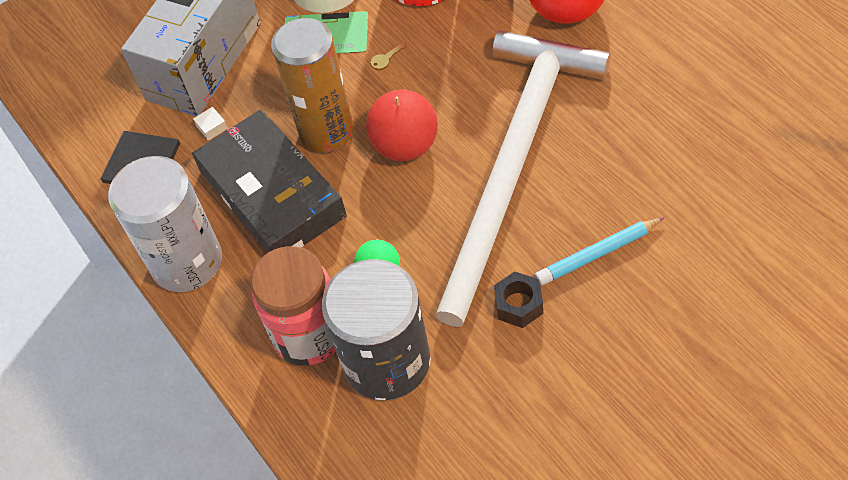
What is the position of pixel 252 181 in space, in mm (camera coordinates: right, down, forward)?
(-155, -53, 1033)

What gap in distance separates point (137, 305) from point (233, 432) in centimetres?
27.3

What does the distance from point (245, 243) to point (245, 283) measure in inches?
1.65

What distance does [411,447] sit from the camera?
3.013ft

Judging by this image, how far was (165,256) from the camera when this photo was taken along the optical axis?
960mm

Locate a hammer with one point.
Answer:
(512, 155)

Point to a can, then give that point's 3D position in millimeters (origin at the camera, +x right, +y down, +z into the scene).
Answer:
(313, 84), at (-96, -135, 994)

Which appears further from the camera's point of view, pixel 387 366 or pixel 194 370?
pixel 194 370

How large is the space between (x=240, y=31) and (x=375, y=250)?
0.311 meters

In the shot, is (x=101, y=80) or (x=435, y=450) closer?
(x=435, y=450)

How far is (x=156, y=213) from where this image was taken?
0.914 meters

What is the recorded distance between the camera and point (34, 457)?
1.639m

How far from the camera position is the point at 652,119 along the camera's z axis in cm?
106.7

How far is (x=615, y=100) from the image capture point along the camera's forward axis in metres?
1.082

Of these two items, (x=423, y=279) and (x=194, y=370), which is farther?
(x=194, y=370)

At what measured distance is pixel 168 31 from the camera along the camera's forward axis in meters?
1.078

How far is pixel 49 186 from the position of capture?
5.300 feet

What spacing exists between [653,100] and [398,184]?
25.4 centimetres

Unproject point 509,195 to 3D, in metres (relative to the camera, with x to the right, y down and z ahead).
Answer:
(0.076, -0.040, 1.016)
